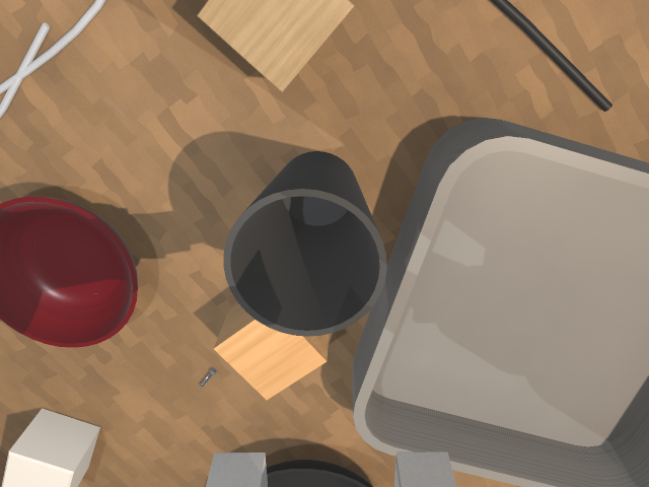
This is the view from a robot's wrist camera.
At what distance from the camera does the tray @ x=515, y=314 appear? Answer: Roughly 33.6 cm from the viewpoint.
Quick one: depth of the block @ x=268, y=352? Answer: Its depth is about 30.3 cm.
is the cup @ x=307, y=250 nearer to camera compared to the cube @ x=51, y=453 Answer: Yes.
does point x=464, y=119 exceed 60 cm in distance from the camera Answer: No.
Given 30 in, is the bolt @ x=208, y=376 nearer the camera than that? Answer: Yes.
